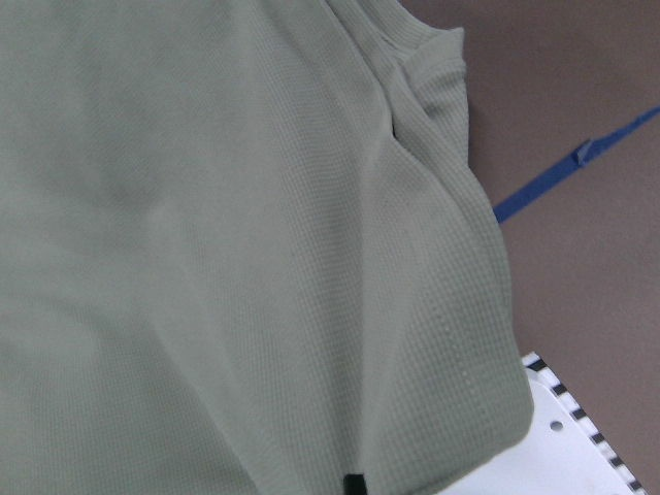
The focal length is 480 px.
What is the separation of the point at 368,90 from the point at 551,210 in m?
0.12

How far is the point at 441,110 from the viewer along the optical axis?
247mm

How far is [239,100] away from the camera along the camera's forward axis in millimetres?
259

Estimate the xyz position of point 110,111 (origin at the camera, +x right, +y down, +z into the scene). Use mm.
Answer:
(-131, -80, 284)

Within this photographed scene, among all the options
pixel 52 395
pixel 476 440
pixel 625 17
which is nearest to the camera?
pixel 476 440

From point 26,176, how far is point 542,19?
1.018 feet

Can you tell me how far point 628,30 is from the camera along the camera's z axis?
23.3 centimetres

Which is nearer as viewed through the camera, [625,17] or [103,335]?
[625,17]

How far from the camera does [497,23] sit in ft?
0.80

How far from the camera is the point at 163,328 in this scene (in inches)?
11.09

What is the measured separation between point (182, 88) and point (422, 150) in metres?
0.14

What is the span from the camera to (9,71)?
0.949ft

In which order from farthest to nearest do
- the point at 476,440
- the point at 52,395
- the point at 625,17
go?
the point at 52,395 → the point at 625,17 → the point at 476,440

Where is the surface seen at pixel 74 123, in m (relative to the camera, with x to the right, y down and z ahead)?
(-0.155, -0.074, 0.287)

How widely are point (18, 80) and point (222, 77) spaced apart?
0.437ft

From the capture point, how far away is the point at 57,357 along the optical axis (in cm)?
28.8

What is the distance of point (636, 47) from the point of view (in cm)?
23.3

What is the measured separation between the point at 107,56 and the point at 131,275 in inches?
5.15

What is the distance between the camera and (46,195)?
0.30 meters

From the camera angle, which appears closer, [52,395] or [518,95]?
[518,95]

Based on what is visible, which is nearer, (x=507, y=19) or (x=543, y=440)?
(x=507, y=19)

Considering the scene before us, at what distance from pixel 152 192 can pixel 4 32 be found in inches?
5.31

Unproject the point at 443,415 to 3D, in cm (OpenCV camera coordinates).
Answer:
(3.8, 5.7, 16.1)
